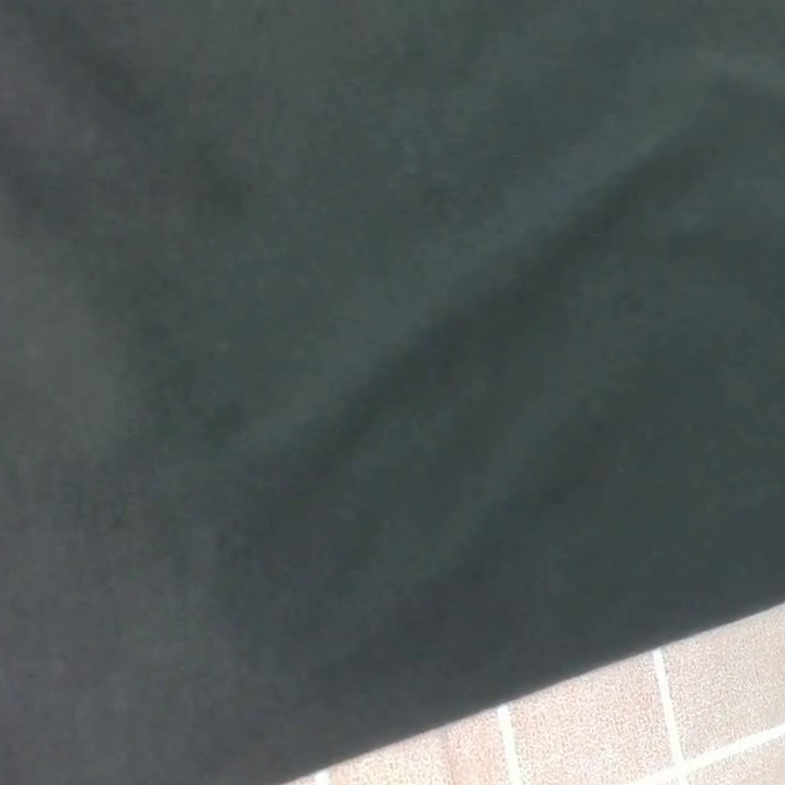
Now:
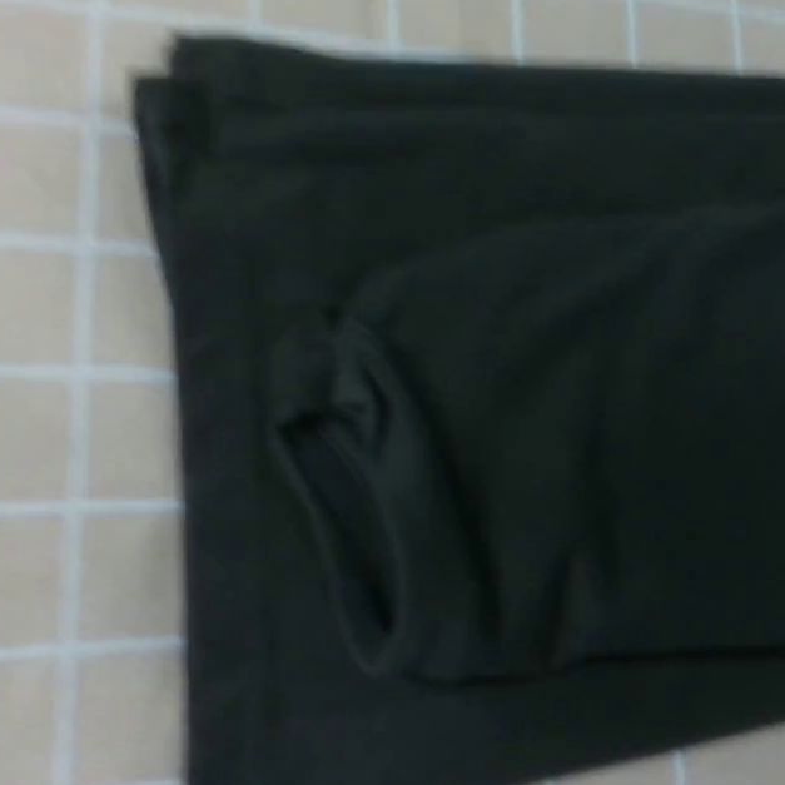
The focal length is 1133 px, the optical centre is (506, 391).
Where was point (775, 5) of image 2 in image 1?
out of view
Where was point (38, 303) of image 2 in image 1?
out of view
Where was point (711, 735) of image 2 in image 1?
[645, 609]
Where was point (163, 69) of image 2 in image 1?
out of view
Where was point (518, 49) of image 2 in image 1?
out of view
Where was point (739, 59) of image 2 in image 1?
out of view
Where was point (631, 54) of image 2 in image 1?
out of view
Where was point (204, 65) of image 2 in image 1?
out of view
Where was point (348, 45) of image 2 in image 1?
out of view
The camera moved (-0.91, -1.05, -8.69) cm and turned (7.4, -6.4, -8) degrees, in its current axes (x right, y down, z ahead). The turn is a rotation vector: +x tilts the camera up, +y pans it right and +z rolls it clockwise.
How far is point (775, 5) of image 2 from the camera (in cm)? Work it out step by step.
Same point in image 1: out of view, so can't triangulate
Depth ~ 48.7 cm
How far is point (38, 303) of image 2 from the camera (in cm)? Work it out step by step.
Same point in image 1: out of view, so can't triangulate
Depth ~ 33.5 cm
